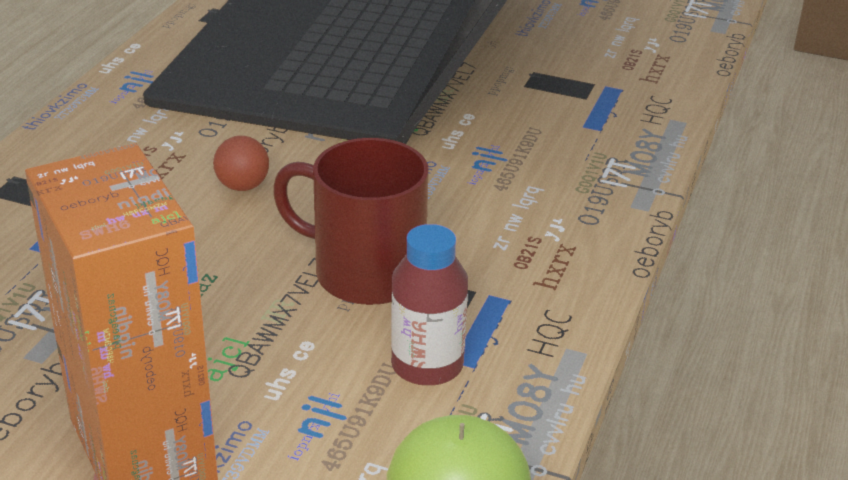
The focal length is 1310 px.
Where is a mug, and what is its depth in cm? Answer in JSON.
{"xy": [359, 224], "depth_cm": 86.9}
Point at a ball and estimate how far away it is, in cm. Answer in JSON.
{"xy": [241, 163], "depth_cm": 99.0}
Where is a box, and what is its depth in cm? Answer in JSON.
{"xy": [126, 315], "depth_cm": 67.3}
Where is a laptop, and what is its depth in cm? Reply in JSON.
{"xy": [324, 64], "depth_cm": 116.4}
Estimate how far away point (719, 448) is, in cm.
173.9
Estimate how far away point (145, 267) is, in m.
0.66
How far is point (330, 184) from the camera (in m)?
0.92
